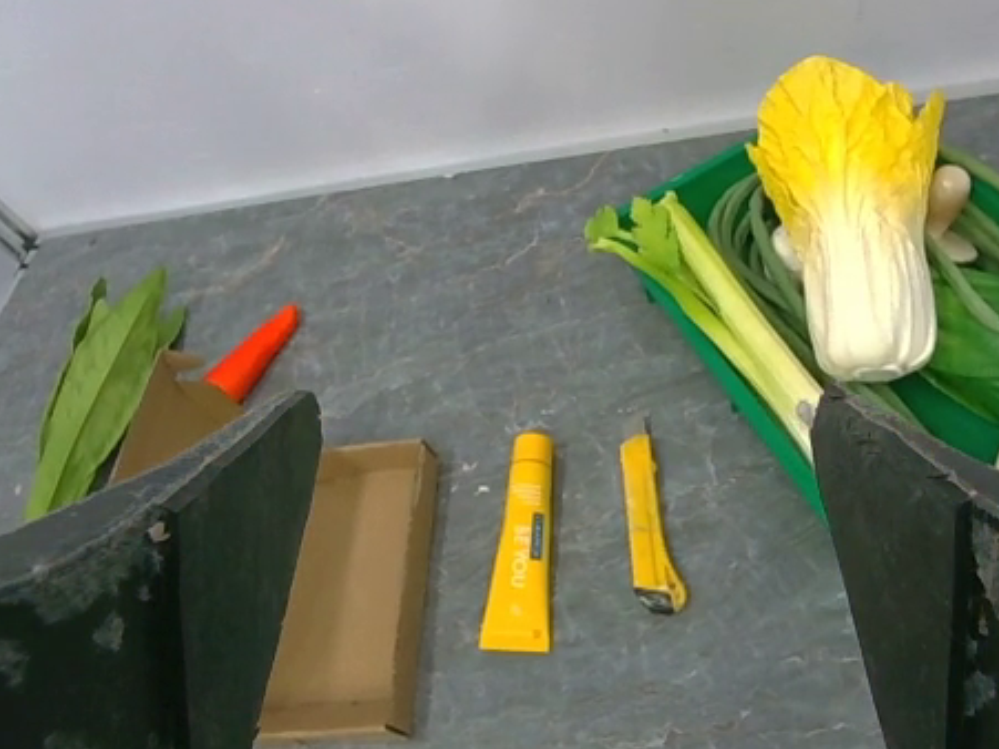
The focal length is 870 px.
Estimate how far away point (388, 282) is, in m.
0.805
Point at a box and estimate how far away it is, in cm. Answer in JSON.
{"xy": [351, 637], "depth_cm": 60.1}
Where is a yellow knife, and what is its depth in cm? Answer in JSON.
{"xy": [661, 592], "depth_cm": 55.5}
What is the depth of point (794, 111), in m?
0.563
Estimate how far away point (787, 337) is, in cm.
59.0
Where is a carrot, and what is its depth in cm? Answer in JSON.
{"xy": [242, 366], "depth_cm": 75.5}
